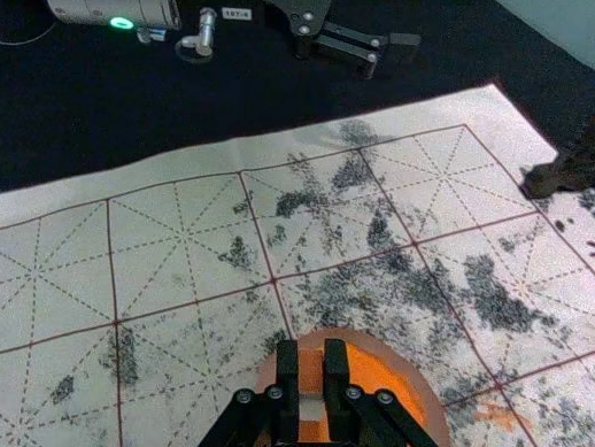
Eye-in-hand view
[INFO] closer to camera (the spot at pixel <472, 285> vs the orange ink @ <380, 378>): The orange ink @ <380, 378>.
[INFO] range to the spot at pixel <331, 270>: 29 cm.
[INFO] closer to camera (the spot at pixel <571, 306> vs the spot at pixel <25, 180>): The spot at pixel <571, 306>.
